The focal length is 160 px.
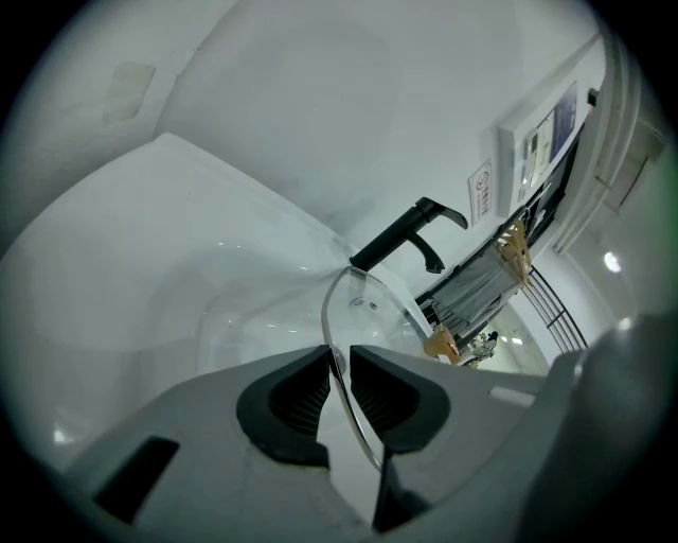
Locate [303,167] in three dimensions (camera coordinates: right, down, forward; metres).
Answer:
(-0.057, -0.164, 0.230)

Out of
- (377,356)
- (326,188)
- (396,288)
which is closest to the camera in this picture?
(377,356)

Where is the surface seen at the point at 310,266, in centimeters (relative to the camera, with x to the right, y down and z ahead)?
(-3.5, -0.3, 20.0)

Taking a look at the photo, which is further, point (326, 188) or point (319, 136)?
point (326, 188)

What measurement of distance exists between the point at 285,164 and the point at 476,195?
565 millimetres

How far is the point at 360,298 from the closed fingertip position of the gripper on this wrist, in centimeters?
17.7

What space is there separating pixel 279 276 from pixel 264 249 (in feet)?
0.10

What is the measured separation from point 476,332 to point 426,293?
0.59 meters

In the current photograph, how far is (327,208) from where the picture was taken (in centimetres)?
29.9

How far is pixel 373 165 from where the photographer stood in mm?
264

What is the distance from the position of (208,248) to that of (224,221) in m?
0.04

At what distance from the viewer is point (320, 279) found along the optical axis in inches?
8.05

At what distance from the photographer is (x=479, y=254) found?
606 mm

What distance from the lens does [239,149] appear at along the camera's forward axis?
0.572 ft

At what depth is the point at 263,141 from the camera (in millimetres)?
180

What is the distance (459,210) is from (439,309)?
1146mm

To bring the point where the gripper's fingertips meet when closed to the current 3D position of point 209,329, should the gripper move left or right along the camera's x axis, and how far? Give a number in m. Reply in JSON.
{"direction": "left", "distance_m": 0.088}

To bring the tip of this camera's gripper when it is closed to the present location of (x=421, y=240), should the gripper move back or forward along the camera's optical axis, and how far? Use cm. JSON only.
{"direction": "forward", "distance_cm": 13.1}

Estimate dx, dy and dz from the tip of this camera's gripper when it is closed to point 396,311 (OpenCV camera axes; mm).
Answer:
(120, 41, 226)

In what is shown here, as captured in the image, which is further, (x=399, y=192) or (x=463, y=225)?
(x=399, y=192)

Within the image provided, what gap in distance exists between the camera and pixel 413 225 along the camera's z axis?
0.25m

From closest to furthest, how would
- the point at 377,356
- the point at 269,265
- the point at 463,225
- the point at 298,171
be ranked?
1. the point at 377,356
2. the point at 269,265
3. the point at 463,225
4. the point at 298,171

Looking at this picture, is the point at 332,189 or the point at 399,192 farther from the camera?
the point at 399,192

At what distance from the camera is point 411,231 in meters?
0.25

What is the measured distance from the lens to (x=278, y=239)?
0.577 ft

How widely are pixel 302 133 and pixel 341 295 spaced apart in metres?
0.26

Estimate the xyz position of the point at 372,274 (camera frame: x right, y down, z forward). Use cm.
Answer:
(7.7, 1.2, 36.1)
